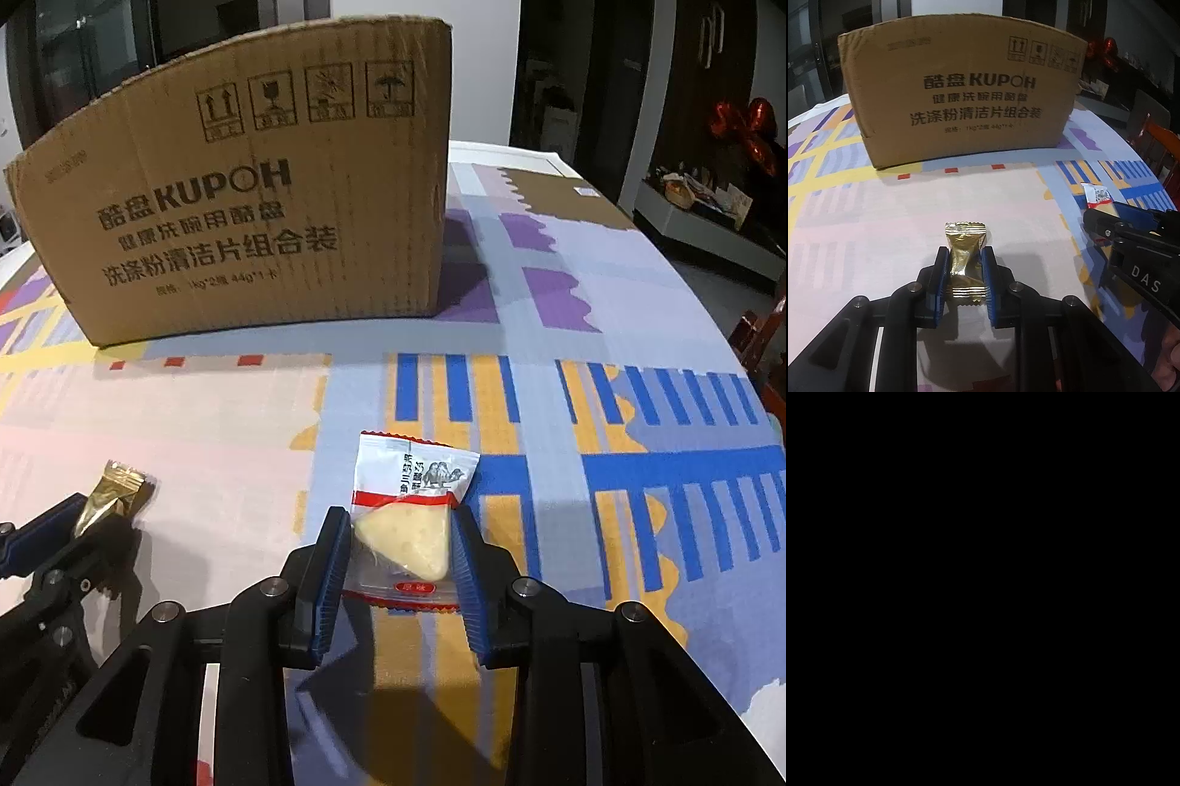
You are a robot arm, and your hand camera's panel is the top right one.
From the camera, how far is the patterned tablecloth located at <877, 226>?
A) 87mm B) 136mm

B

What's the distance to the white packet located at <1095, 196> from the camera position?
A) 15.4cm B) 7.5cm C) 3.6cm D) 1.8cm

A

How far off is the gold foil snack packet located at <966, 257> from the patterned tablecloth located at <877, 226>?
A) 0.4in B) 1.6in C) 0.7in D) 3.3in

D

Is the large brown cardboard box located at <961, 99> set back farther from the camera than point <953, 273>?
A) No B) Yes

B

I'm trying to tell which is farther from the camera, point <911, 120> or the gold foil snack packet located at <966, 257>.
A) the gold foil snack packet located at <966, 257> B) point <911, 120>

B

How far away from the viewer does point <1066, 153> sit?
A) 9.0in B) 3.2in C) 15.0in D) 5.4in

A

